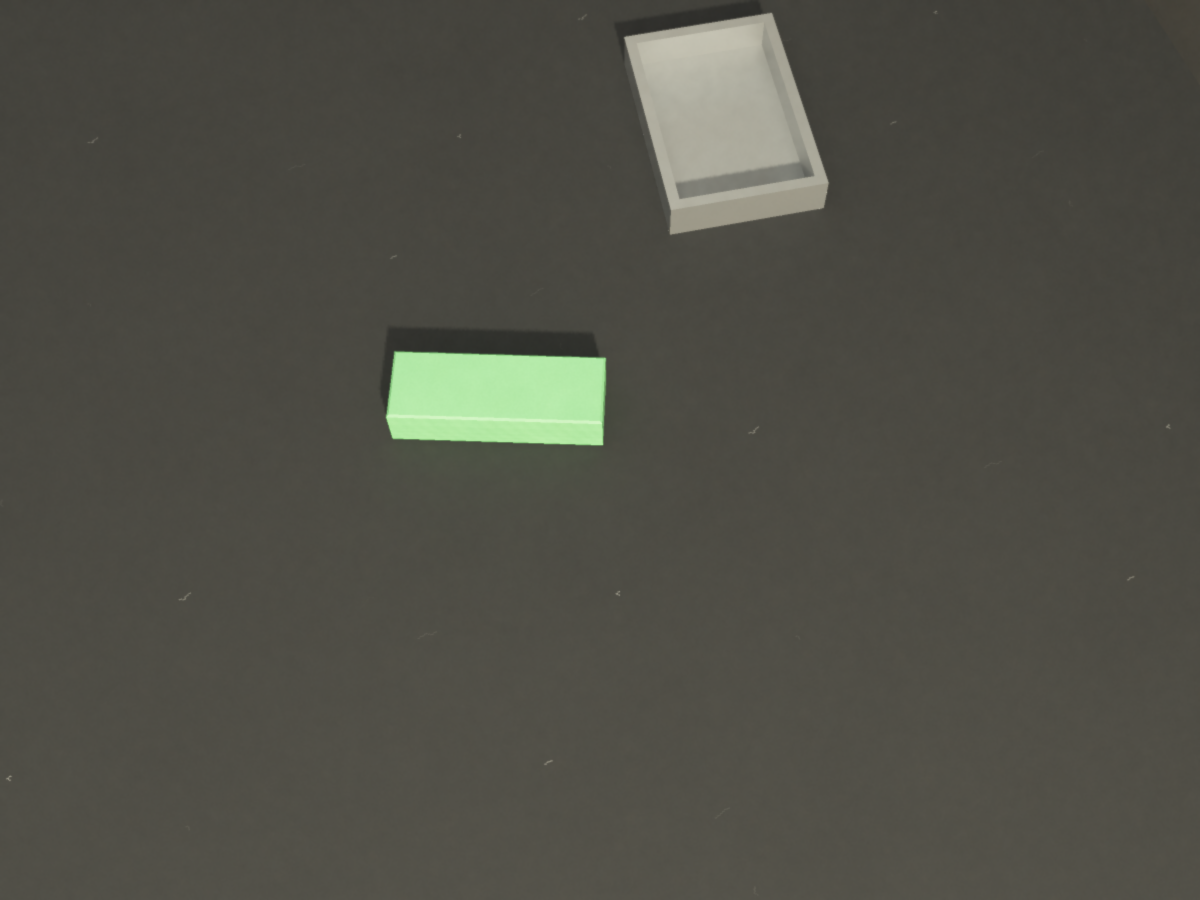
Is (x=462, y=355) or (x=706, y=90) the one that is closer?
(x=462, y=355)

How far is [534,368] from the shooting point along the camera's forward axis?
1.830 ft

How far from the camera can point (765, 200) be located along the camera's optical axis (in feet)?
1.966

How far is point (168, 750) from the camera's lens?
51.2 centimetres

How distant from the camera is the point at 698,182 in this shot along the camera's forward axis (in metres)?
0.615

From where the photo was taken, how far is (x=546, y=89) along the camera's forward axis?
0.643 meters

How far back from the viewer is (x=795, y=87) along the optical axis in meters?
0.620

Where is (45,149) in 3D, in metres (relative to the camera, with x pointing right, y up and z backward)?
(-0.238, 0.129, -0.633)

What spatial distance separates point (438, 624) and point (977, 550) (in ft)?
0.650

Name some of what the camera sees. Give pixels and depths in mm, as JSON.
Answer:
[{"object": "tray", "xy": [723, 124], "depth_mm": 629}]

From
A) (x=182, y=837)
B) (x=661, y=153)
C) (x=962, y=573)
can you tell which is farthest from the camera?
(x=661, y=153)

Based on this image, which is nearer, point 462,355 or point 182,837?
point 182,837

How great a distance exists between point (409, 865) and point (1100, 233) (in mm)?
369

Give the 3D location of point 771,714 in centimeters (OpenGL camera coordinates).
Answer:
(6.0, -9.2, -51.4)

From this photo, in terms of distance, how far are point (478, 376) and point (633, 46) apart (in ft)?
0.570

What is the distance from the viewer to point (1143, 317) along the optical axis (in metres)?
0.585

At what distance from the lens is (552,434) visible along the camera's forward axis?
1.826ft

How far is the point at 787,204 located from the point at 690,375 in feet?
0.286
